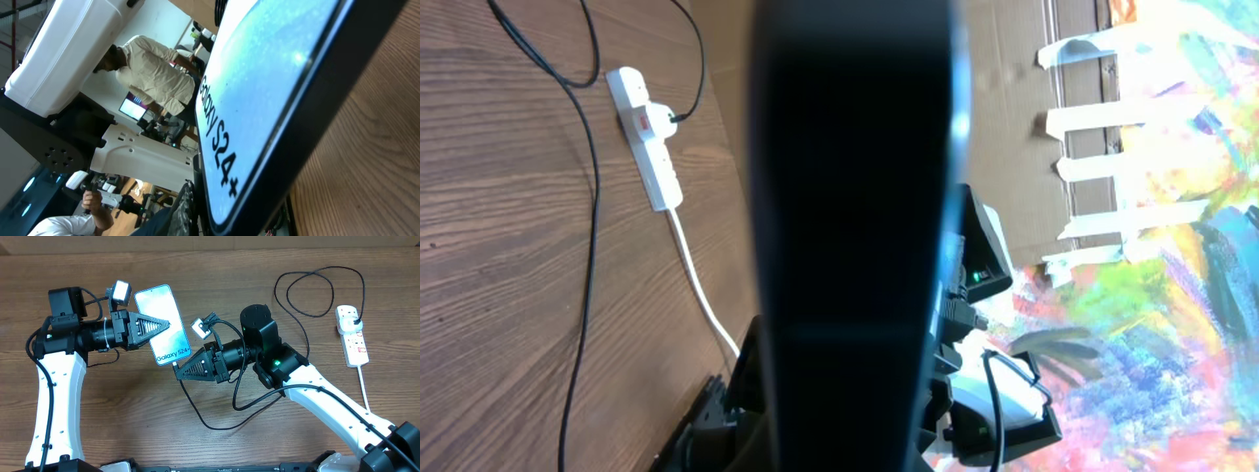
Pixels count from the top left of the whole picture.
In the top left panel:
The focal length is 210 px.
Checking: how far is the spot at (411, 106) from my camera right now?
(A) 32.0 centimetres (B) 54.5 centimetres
(A)
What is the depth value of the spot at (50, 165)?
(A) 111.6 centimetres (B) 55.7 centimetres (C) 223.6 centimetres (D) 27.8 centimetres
(D)
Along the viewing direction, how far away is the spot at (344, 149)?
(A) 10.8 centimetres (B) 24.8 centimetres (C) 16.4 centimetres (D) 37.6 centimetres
(D)
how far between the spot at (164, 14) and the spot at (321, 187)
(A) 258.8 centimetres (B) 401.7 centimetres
(B)
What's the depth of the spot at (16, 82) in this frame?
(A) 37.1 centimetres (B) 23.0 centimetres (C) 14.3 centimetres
(B)
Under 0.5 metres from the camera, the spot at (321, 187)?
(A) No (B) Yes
(B)
